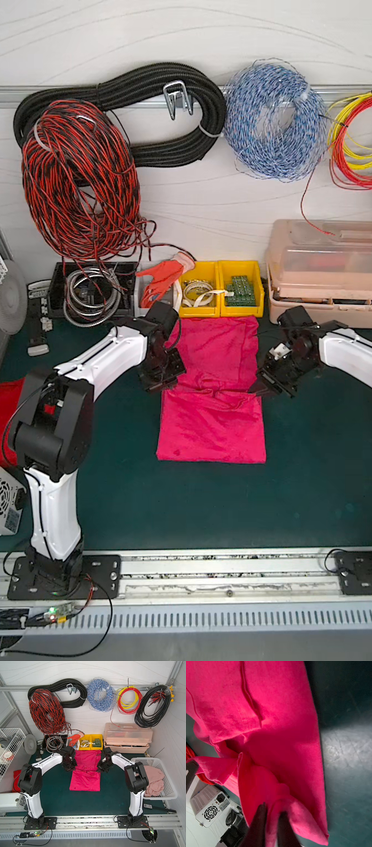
Tell me the sideways distance I'd have to cover to line up with the shirt near (245, 701).
left: 2.2 cm
What's the approach distance from the fingertips to the shirt near (245, 701)?
5.0 cm
